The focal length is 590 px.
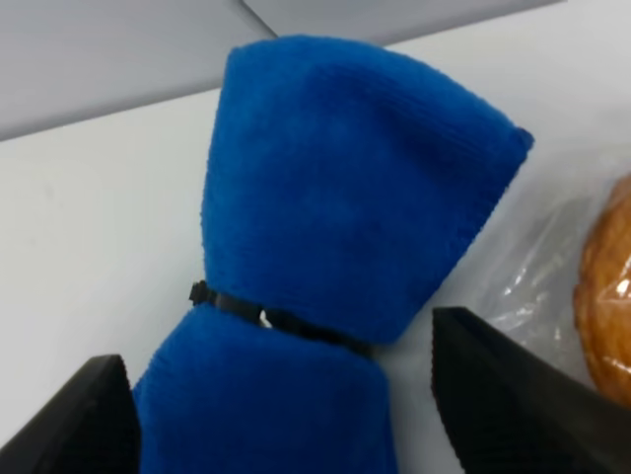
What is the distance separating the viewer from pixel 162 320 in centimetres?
26.1

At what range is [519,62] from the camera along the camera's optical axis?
21.4 centimetres

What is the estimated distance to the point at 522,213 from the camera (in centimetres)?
19.4

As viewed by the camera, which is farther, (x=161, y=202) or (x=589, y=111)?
(x=161, y=202)

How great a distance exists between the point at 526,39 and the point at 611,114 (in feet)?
0.143

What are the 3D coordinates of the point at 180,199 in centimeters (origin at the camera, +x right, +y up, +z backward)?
(-6.2, 1.9, -28.0)

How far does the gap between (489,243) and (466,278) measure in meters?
0.014

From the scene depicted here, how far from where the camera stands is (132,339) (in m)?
0.266

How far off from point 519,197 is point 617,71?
0.052 metres

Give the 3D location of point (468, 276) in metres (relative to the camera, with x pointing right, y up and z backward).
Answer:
(0.051, -0.012, -0.195)

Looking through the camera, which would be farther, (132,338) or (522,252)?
(132,338)

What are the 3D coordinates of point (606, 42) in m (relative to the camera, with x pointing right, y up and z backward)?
(0.098, 0.066, -0.201)

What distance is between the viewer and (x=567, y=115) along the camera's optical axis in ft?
0.652

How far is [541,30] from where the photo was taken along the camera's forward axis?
0.214 m

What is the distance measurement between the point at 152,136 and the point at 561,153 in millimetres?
198

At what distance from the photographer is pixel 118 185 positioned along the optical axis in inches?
12.02

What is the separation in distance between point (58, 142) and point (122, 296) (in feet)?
0.393

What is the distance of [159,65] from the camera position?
11.33 inches

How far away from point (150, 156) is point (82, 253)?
0.060 metres

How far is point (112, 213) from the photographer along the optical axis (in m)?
0.300

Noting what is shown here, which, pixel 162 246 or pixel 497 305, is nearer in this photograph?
pixel 497 305
